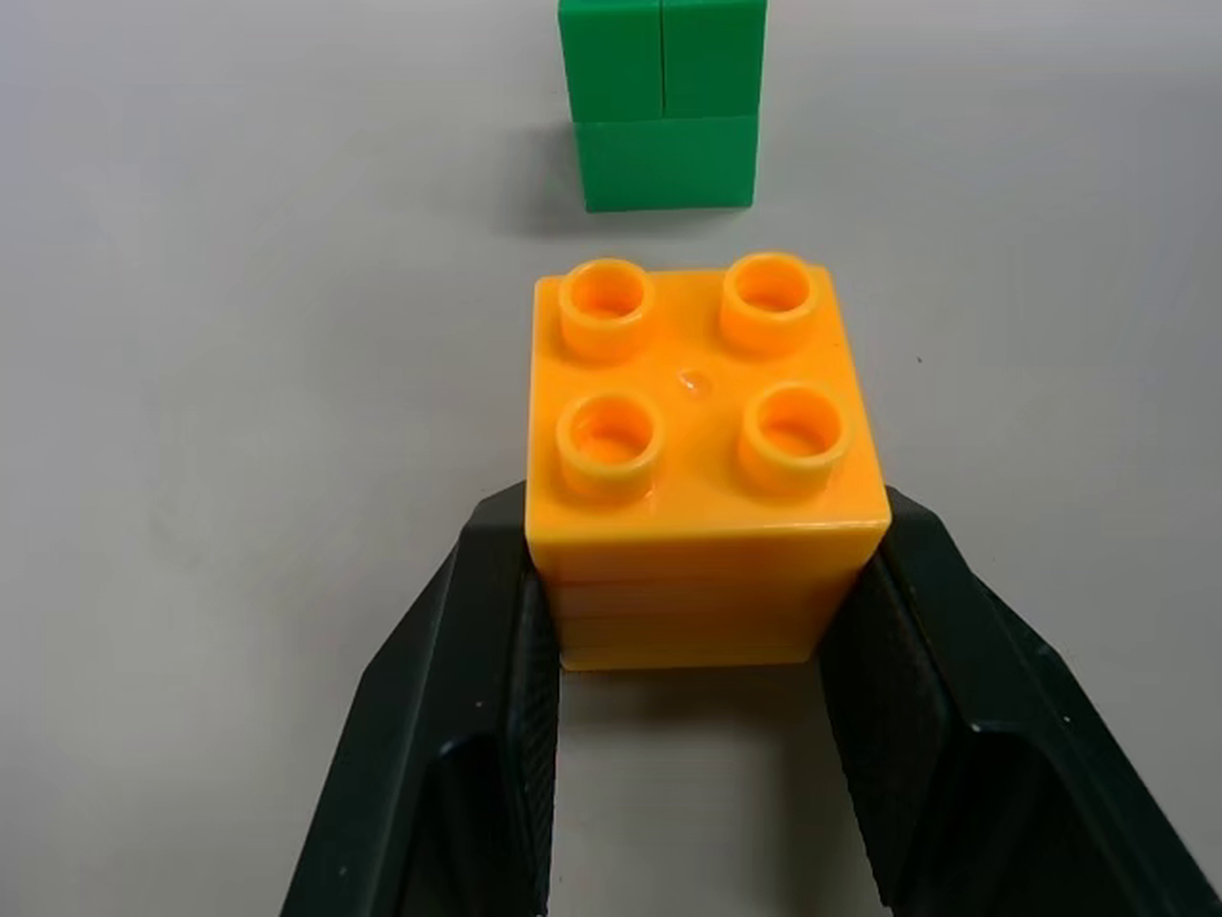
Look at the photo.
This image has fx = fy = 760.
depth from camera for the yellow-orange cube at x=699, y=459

about 0.072 meters

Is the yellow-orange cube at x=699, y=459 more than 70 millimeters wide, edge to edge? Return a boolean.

false

